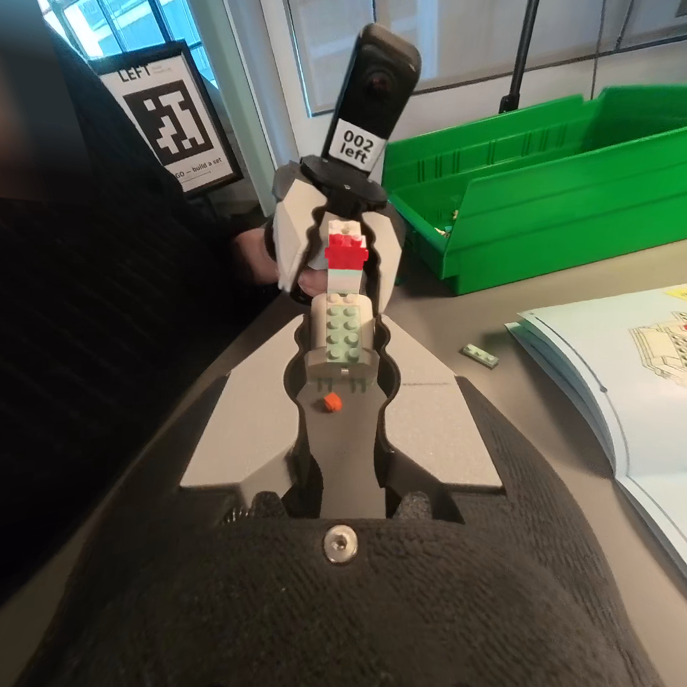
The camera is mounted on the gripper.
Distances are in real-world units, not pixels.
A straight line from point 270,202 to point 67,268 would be 3.344 m long.
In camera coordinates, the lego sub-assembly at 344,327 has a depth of 0.132 m.
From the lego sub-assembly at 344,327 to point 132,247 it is 0.199 m.
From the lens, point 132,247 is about 0.223 m away.
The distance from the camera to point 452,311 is 0.257 m.
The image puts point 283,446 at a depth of 0.072 m.
